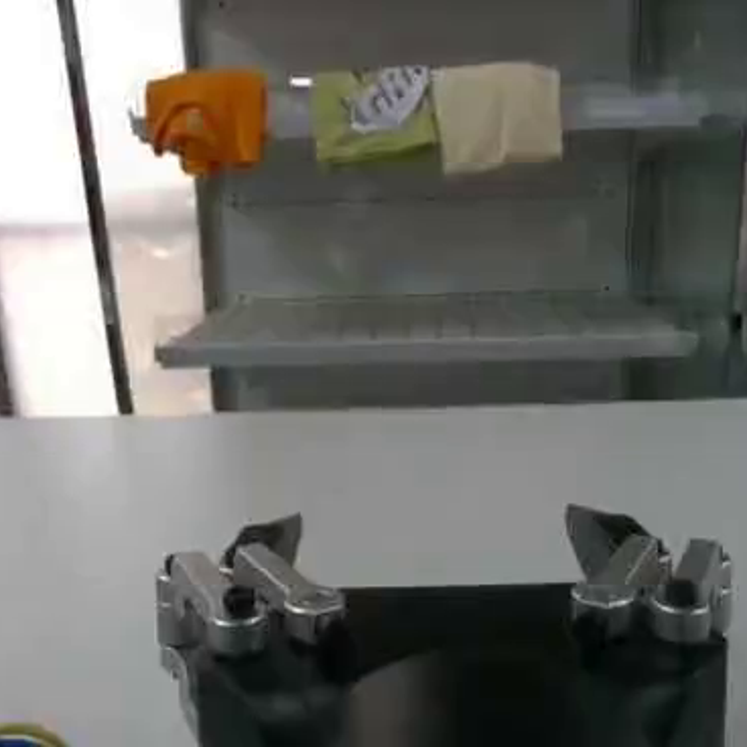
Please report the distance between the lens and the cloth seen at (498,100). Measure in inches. 39.7
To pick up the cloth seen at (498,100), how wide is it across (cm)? 18.3
